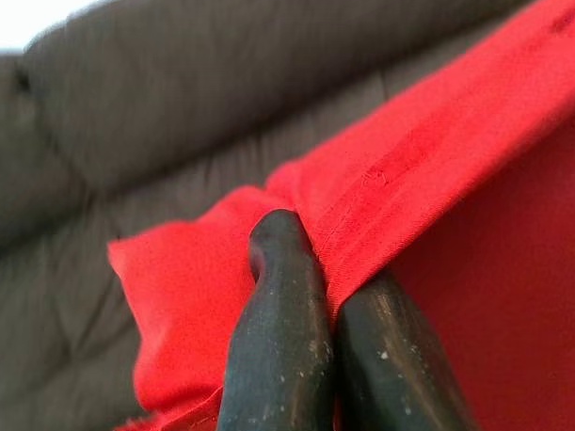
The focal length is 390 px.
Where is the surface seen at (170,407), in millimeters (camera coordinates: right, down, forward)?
(-25, 42, 82)

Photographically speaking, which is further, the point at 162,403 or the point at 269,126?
the point at 269,126

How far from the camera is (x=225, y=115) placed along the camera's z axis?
462mm

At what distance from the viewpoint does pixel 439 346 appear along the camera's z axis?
57 mm

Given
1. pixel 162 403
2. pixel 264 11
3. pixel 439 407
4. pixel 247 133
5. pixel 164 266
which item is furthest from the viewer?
pixel 247 133

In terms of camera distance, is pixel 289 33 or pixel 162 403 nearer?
pixel 162 403

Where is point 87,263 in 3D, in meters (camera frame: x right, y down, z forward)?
(-0.277, 0.067, 0.526)

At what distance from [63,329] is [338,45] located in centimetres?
52.4

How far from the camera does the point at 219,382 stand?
0.079m

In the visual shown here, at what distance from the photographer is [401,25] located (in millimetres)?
449

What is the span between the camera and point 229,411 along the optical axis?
0.052 m

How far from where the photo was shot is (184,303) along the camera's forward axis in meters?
0.093

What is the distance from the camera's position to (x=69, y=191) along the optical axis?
1.607ft

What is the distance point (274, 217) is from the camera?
3.17 inches

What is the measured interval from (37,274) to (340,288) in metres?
0.576

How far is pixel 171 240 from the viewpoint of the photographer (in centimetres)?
11.0

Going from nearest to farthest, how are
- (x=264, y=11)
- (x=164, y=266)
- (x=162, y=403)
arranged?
(x=162, y=403), (x=164, y=266), (x=264, y=11)

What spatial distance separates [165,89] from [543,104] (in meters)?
0.429

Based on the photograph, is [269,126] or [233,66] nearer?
[233,66]

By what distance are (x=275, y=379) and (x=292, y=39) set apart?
0.440 meters

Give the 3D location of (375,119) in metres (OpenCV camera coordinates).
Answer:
(0.020, -0.022, 0.089)

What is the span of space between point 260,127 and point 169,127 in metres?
0.110

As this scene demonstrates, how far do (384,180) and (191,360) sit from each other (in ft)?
0.185
